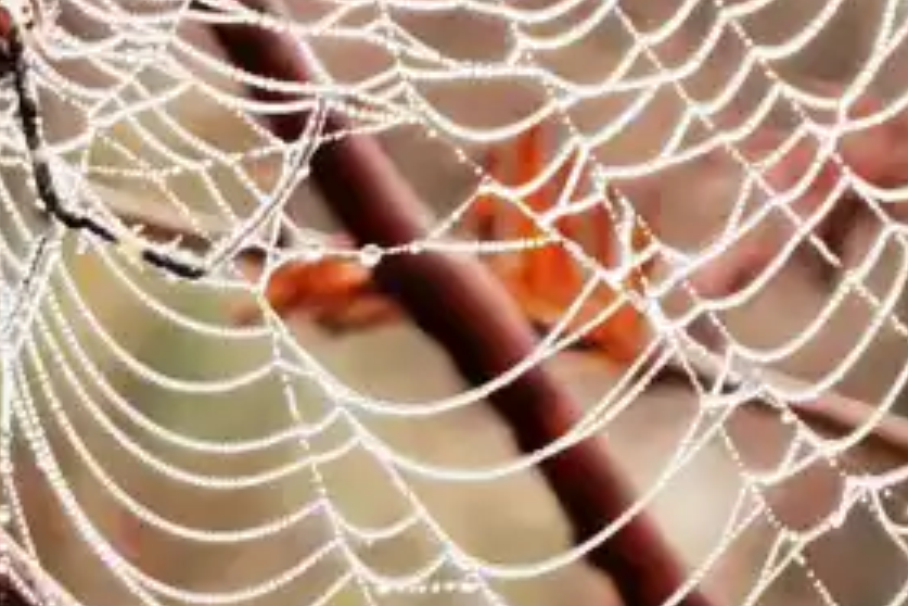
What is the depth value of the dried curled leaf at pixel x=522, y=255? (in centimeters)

36.0 centimetres

